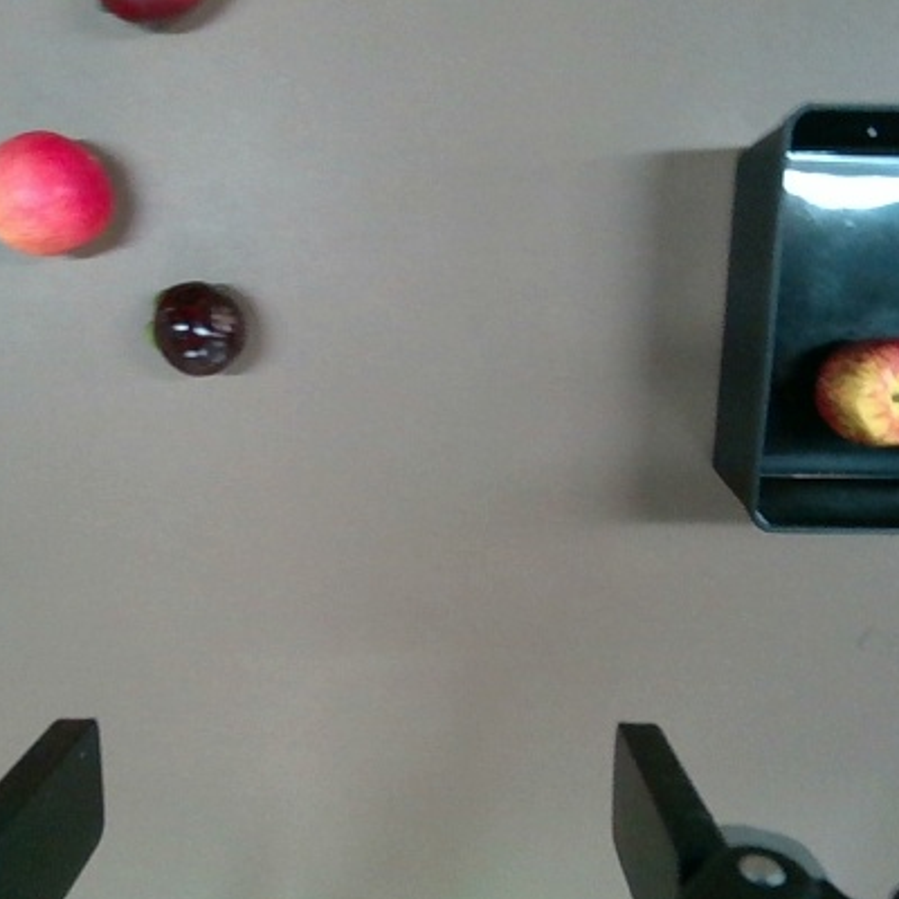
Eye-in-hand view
- Looking at this frame, should the TCP go left to align with the plain dark red fruit? Return a boolean.
- True
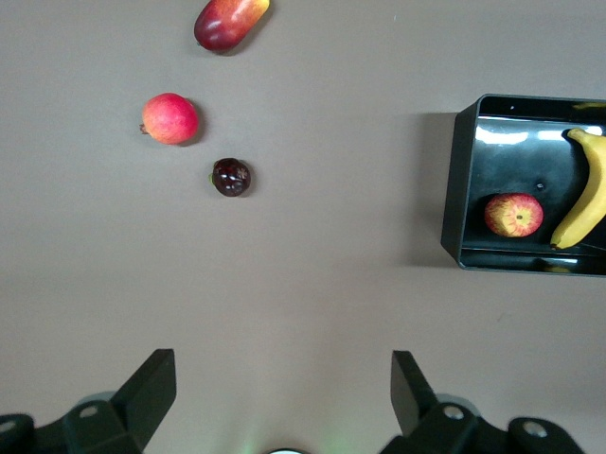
- Looking at this frame, should the TCP go left to align with the plain dark red fruit? Return a boolean.
- True
